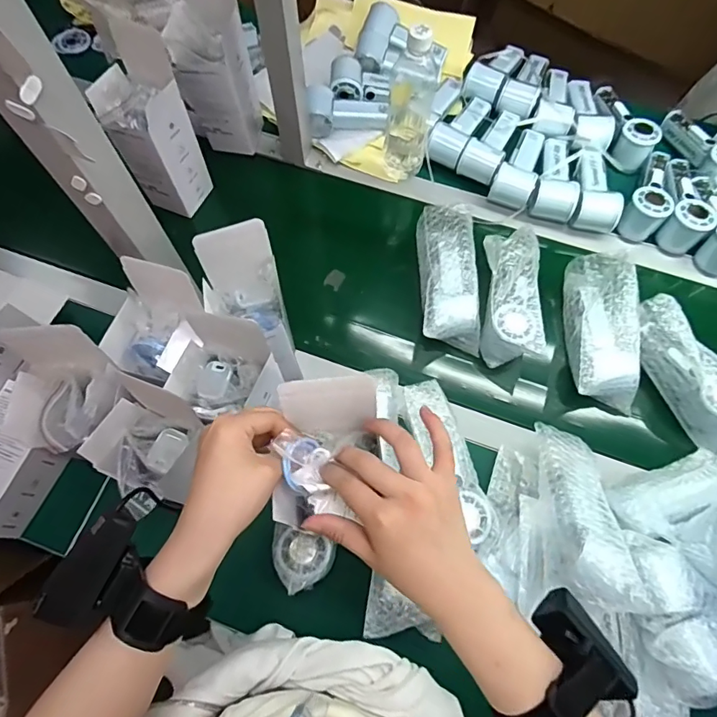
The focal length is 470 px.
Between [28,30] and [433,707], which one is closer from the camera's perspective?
[28,30]

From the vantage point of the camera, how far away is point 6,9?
0.853ft

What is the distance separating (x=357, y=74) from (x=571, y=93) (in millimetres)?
361

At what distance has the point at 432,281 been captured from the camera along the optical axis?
0.640 meters

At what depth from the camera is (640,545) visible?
0.477m

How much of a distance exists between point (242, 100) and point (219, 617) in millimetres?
690

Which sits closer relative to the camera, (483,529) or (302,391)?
(302,391)

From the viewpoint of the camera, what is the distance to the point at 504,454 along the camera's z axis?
0.560m

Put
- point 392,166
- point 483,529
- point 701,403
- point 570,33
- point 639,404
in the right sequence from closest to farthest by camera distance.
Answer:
point 483,529 → point 701,403 → point 639,404 → point 392,166 → point 570,33

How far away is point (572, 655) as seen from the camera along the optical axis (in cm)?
30.6

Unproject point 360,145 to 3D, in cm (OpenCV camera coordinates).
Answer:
(0.3, -35.9, 79.1)

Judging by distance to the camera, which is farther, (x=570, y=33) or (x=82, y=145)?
(x=570, y=33)

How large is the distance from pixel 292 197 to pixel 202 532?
71.5cm

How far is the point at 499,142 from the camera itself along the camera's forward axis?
0.752 metres

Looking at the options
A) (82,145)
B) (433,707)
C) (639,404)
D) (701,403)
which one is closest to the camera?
(82,145)

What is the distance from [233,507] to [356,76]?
2.375 feet

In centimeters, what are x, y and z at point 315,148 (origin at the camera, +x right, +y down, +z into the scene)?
(-7.1, -34.3, 76.7)

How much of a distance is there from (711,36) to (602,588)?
119.6 centimetres

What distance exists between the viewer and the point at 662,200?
0.674m

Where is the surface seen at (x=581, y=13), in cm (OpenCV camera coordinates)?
(51.2, -79.4, 108.0)

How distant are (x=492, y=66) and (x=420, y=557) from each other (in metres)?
0.831

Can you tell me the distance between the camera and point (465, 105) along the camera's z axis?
778 mm

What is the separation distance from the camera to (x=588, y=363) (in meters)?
0.590
